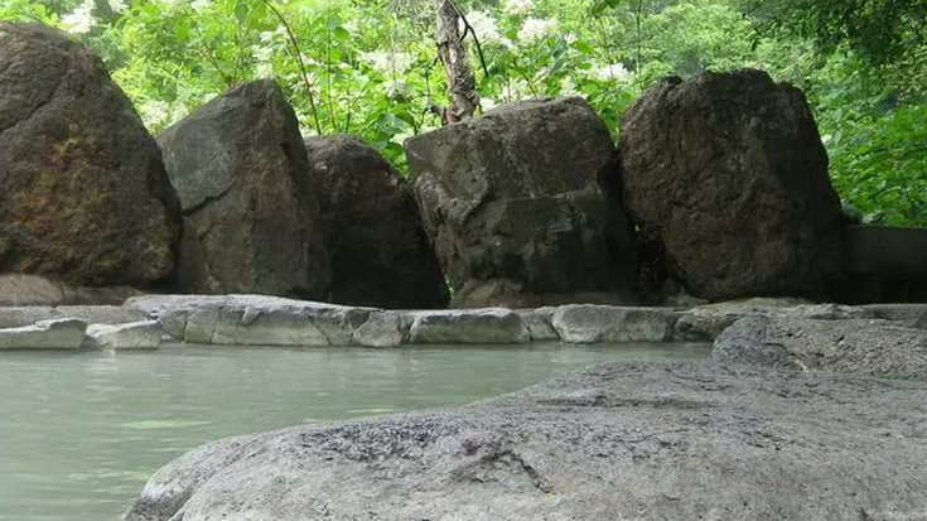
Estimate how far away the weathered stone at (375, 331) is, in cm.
798.8
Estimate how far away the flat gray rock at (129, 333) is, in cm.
756.6
